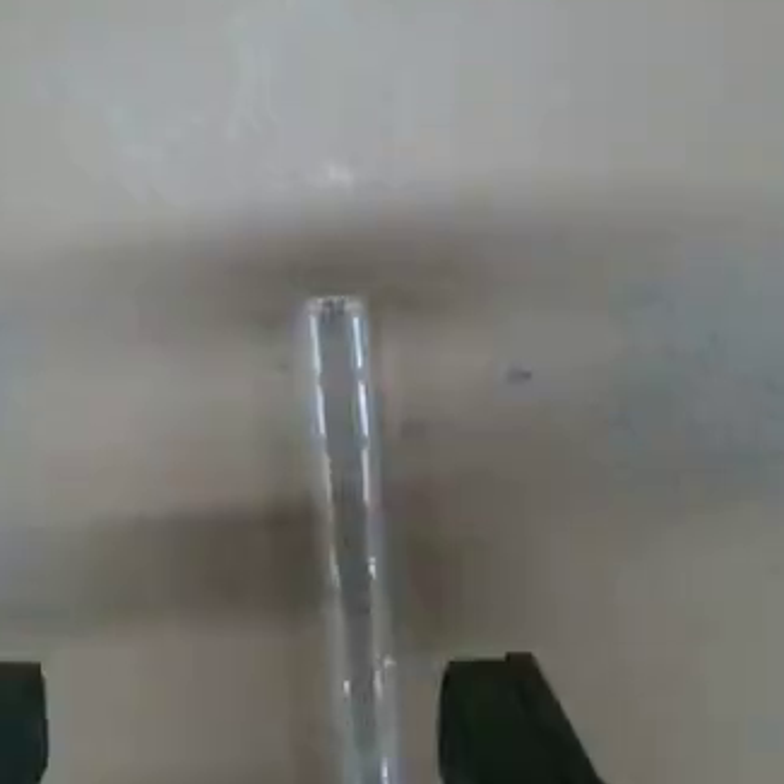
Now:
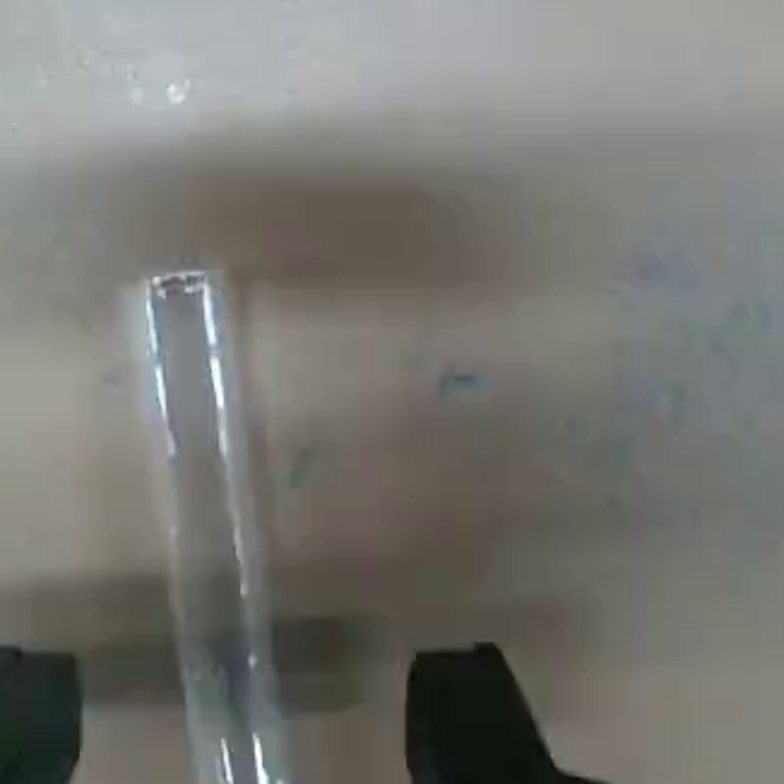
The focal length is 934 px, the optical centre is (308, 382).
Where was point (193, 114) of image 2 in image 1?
[351, 190]
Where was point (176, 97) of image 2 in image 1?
[340, 181]
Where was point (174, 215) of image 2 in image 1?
[333, 259]
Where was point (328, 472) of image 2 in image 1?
[428, 439]
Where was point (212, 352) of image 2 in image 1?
[354, 353]
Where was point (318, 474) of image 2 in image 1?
[421, 441]
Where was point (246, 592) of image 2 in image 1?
[366, 524]
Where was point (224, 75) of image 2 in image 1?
[373, 168]
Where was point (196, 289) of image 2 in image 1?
[345, 310]
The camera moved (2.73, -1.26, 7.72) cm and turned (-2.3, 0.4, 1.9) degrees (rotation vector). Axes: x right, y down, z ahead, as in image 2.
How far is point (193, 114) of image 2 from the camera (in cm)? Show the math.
In image 1: (351, 190)
Lens distortion: small
With the camera's turn undone = (351, 190) rotated by (2.3, -0.4, -1.9) degrees = (338, 149)
Parallax in x = 338 − 193 = 145 px
Pixels from centre = 338 − 308 = 30 px
Depth = (focal length × move right − pixels from centre × move ahead) ÷ parallax = (934 × 2.73 − 30 × 7.72) ÷ 145 = (2549.82 − 231.6) ÷ 145 = 2318.22 ÷ 145 = 16.0 cm
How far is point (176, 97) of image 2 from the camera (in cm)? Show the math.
In image 1: (340, 181)
Lens distortion: small
With the camera's turn undone = (340, 181) rotated by (2.3, -0.4, -1.9) degrees = (326, 141)
Parallax in x = 326 − 176 = 150 px
Pixels from centre = 326 − 308 = 18 px
Depth = (focal length × move right − pixels from centre × move ahead) ÷ parallax = (934 × 2.73 − 18 × 7.72) ÷ 150 = (2549.82 − 138.96) ÷ 150 = 2410.86 ÷ 150 = 16.1 cm
